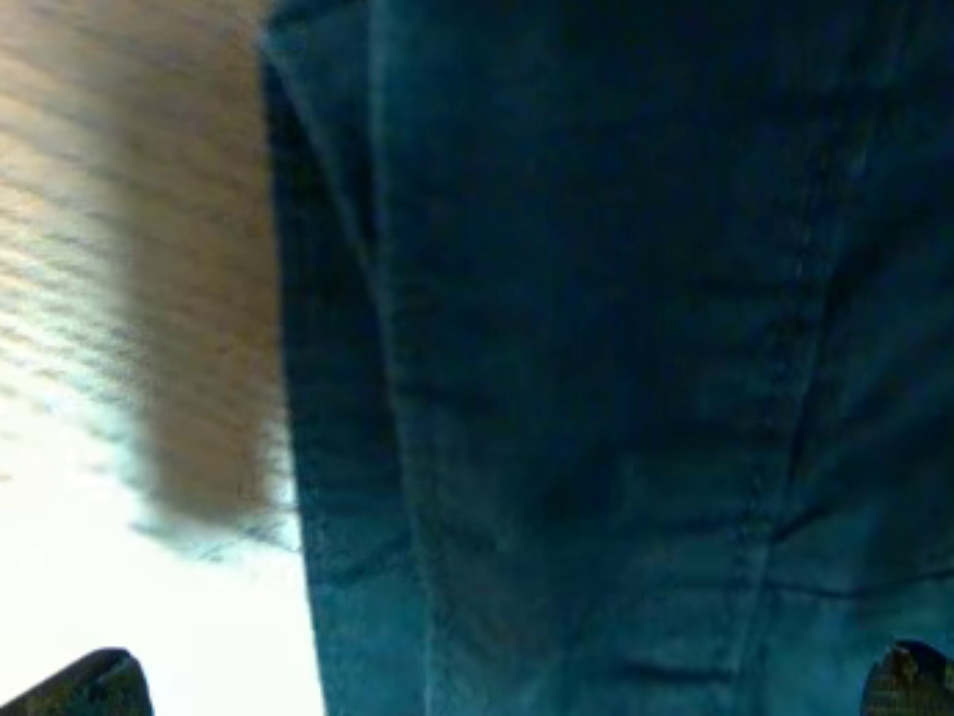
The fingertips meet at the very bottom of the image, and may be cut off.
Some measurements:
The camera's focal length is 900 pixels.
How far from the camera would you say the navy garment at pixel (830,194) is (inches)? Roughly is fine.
Maybe 4 inches.

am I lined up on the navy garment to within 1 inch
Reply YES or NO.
NO.

